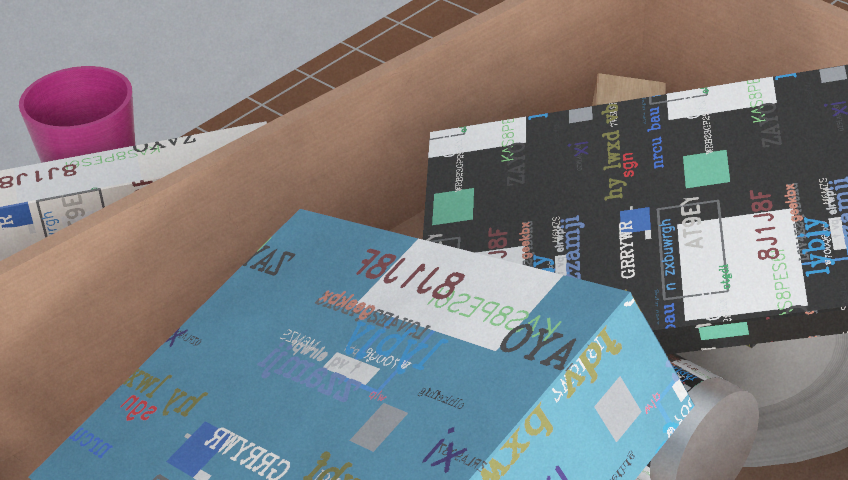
* **distance camera to the spot at (640, 89):** 91.8 centimetres.
* **nearer the camera, the spot at (455, 11) or the spot at (739, 264):** The spot at (739, 264).
* **more remote of the spot at (17, 75) and the spot at (717, 467):** The spot at (17, 75).
